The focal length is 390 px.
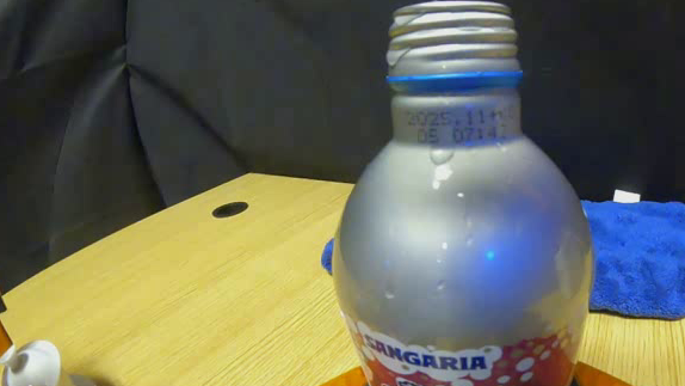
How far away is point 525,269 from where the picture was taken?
6.3 cm

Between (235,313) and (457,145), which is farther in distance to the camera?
(235,313)

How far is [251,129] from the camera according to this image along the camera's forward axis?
21.87 inches

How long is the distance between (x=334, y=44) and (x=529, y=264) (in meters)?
0.443

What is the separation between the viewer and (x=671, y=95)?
0.225 metres

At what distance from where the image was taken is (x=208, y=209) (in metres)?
0.529

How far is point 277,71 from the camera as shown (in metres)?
0.503

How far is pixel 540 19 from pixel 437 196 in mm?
308

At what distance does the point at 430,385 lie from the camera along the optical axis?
7.3 cm

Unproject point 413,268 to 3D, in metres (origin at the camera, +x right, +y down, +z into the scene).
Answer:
(0.013, 0.016, 0.068)

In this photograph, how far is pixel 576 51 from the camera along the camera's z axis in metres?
0.266

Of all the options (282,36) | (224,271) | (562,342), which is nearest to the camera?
(562,342)

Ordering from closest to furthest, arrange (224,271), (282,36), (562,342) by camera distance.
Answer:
(562,342), (224,271), (282,36)

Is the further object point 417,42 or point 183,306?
point 183,306

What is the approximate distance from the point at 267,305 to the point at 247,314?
0.061ft

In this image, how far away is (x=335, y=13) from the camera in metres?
0.424

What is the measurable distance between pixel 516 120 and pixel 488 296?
41 millimetres

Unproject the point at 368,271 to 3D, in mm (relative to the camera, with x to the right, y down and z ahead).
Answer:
(5, 18, 74)

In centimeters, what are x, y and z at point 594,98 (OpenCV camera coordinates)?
(21.5, -9.9, 27.3)

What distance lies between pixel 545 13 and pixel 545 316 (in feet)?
1.056

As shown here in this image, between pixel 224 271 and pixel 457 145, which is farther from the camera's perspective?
pixel 224 271

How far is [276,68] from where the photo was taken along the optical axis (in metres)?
0.501

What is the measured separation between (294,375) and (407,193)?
7.05 inches
